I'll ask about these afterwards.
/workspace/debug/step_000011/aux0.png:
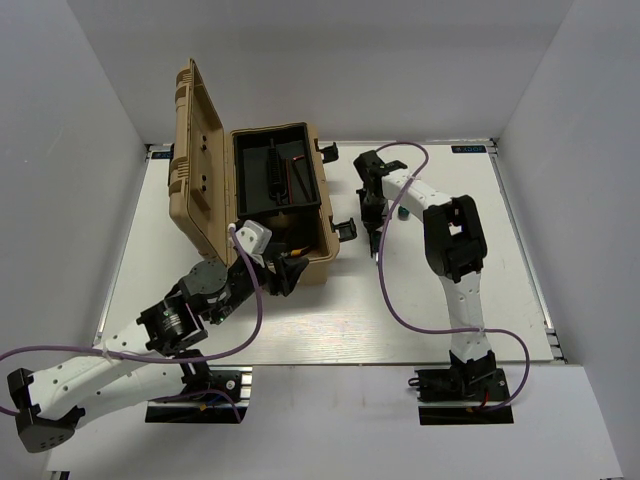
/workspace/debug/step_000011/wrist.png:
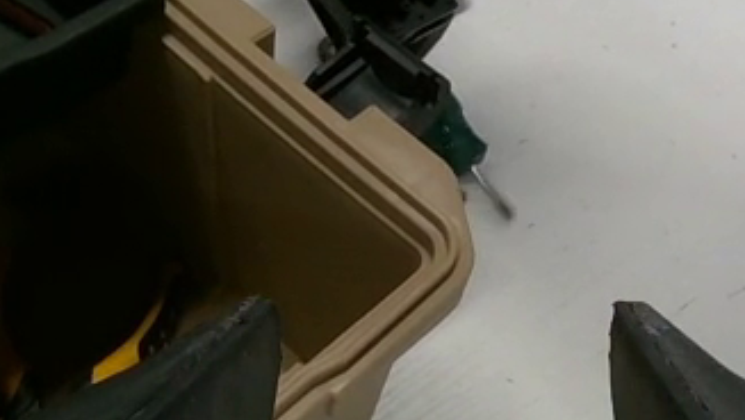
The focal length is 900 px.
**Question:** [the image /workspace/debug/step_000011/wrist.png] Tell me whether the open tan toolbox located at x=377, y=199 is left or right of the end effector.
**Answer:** Left.

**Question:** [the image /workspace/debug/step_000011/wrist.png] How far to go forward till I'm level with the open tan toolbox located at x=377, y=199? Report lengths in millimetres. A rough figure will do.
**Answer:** About 113 mm.

